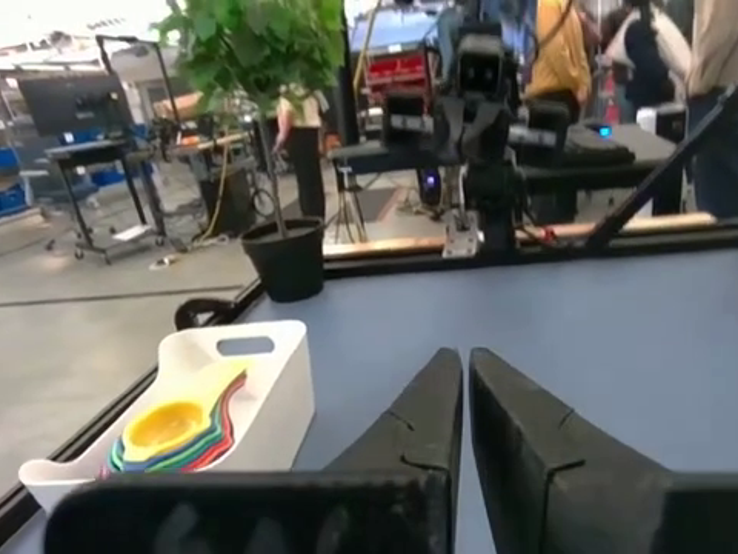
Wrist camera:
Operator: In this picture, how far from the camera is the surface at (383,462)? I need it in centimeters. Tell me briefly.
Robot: Depth: 6.0 cm.
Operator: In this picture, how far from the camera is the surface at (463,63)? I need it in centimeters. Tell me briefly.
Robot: Depth: 49.0 cm.
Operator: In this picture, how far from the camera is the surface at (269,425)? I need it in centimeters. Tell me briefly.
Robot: Depth: 36.6 cm.
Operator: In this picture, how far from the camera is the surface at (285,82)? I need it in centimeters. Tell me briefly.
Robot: Depth: 60.7 cm.
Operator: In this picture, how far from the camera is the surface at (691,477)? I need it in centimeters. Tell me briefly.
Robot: Depth: 3.3 cm.
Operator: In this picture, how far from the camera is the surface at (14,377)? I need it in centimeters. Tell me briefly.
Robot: Depth: 291.2 cm.
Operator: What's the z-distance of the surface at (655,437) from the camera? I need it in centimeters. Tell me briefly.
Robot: About 35.2 cm from the camera.
